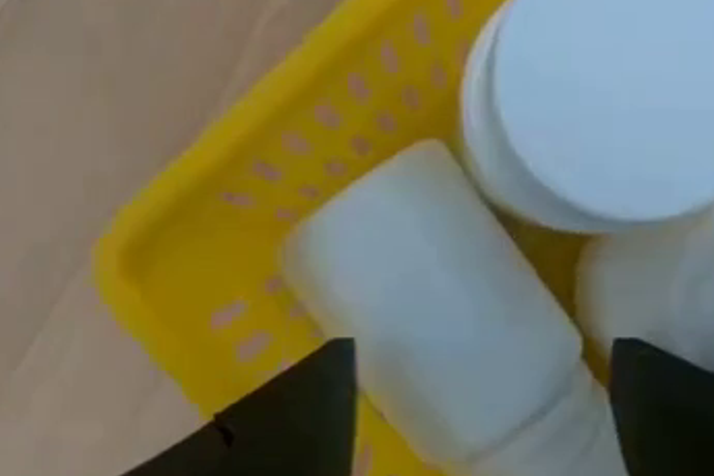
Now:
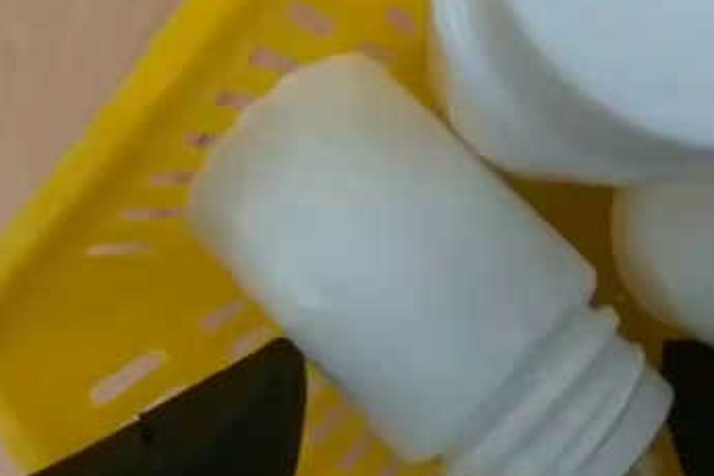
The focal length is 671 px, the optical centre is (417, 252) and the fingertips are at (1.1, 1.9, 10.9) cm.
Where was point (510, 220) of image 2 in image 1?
[519, 284]
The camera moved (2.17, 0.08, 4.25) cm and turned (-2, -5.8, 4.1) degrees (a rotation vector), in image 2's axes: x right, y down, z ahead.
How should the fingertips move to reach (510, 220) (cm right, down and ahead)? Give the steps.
Same point in image 1: (519, 284)
Lens distortion: small
Corrected for the turn = (519, 284) rotated by (2, 5.8, -4.1) degrees = (591, 251)
Disparity in x = 591 - 510 = 81 px
Pixels from centre = 591 - 417 = 174 px
Depth = (focal length × move right - pixels from centre × move ahead) / disparity = (671 × 2.17 - 174 × 4.25) / 81 = (1456.07 - 739.5) / 81 = 716.57 / 81 = 8.8 cm
Right of the camera = (x - centre x) × depth / focal length = (510 - 417) × 8.8 / 671 = 1.2 cm
Down from the camera = (y - centre y) × depth / focal length = (220 - 252) × 8.8 / 671 = -0.4 cm
From the fingertips = (right, down, depth) - fingertips = (1.2, -0.4, 8.8) - (1.1, 1.9, 10.9) = (0.1, -2.3, -2.1) cm
Between the fingers? no
